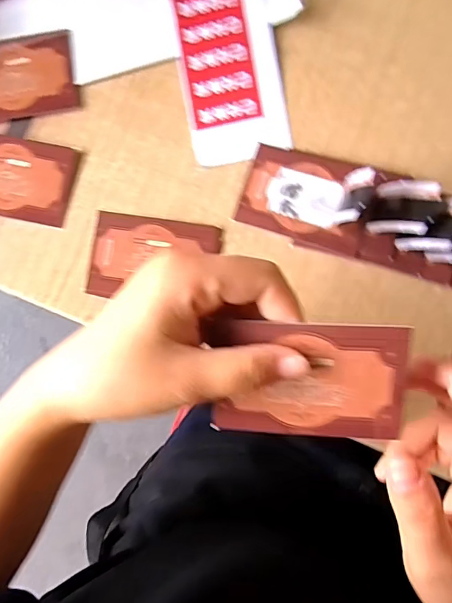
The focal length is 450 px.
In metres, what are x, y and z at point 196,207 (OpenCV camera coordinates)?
(-0.020, -0.062, 0.306)

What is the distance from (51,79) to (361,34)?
0.682ft

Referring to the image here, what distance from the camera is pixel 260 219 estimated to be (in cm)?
30.0

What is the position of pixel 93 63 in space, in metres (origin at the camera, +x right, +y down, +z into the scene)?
(-0.089, -0.161, 0.316)

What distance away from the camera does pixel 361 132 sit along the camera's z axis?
300 millimetres

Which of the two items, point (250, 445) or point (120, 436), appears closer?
point (250, 445)

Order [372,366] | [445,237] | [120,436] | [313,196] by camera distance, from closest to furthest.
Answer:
[372,366]
[445,237]
[313,196]
[120,436]

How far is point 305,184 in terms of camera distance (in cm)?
29.5

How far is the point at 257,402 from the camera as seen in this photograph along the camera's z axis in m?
0.204

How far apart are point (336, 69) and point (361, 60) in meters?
0.016

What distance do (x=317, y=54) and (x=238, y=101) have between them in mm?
60

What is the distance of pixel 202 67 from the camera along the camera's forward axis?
1.017 ft

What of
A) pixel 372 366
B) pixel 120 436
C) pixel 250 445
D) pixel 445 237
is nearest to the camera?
pixel 372 366

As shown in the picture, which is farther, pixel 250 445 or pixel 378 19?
pixel 250 445

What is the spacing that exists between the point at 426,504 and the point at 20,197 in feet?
0.982

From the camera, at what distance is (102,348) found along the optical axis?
187 mm

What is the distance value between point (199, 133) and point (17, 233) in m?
0.140

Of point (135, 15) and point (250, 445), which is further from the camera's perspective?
point (250, 445)

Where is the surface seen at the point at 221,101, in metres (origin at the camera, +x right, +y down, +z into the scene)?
(-0.003, -0.133, 0.309)

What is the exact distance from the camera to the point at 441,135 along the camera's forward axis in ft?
0.973

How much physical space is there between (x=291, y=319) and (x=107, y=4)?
26.8 centimetres

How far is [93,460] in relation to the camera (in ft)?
3.363

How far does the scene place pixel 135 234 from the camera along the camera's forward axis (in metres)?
0.305
